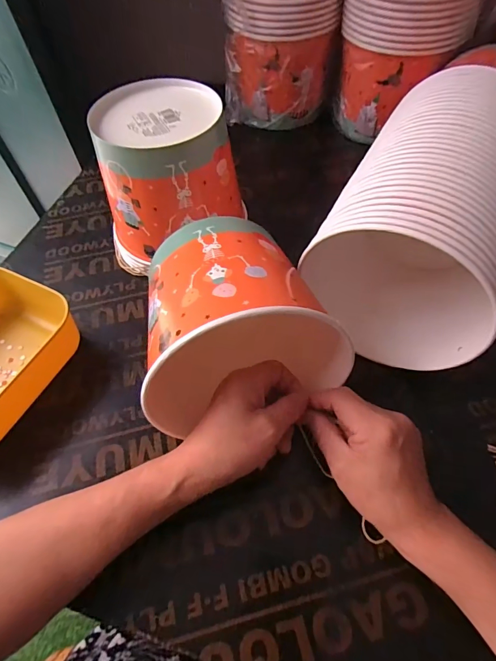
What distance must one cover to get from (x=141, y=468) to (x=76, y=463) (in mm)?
105

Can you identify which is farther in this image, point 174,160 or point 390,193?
point 174,160

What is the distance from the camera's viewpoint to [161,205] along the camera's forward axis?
0.376 metres

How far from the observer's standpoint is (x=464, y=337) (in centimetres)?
33.7

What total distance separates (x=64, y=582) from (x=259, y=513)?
0.148 m

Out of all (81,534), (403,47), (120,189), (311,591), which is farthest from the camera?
(403,47)

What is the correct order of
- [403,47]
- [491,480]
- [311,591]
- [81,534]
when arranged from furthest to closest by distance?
[403,47]
[491,480]
[311,591]
[81,534]

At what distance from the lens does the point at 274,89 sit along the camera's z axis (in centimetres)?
57.5

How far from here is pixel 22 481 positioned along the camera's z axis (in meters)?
0.333

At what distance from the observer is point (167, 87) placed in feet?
1.317

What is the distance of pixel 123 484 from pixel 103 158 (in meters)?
0.297

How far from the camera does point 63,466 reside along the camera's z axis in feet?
1.118

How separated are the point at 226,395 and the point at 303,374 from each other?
0.078m

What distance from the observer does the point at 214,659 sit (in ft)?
0.874

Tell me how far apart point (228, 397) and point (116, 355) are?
0.175 m

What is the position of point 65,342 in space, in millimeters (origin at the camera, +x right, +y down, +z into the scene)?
(-185, 12, 382)

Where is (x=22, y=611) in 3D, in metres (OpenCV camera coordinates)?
(-0.144, 0.179, 0.240)

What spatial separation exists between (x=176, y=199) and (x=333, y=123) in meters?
0.395

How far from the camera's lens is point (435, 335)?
351mm

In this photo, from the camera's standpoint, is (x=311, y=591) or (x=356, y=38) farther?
(x=356, y=38)

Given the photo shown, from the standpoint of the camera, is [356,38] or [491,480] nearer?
[491,480]

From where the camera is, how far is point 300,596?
0.931 feet

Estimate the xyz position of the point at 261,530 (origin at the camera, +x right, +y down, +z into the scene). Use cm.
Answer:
(1.1, 16.4, 30.8)
